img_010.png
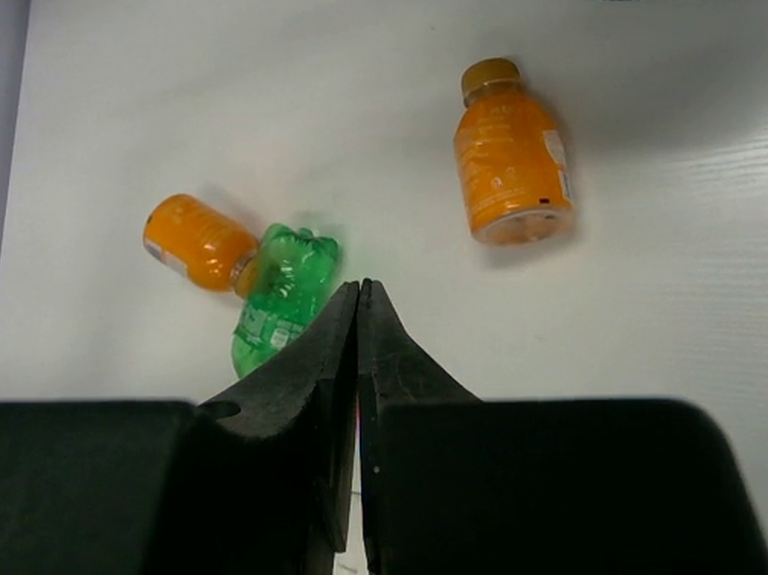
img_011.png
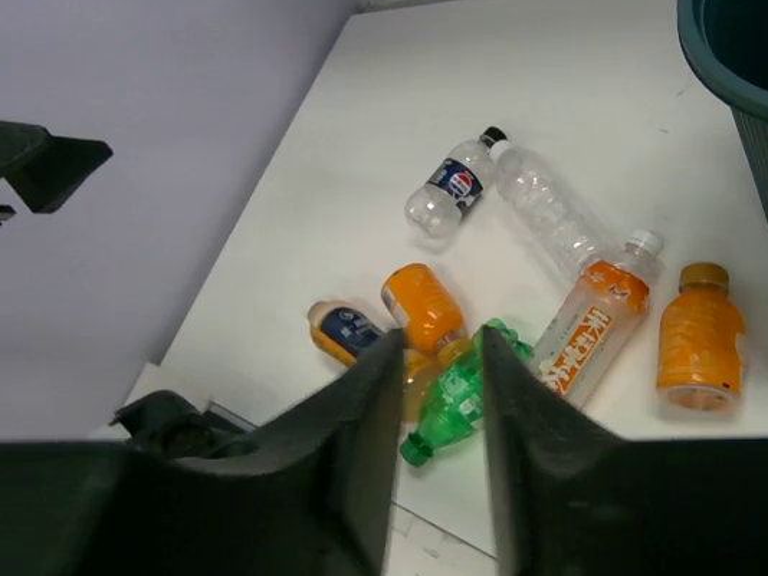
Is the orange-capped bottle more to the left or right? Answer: Right.
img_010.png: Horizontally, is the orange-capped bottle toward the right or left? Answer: Right.
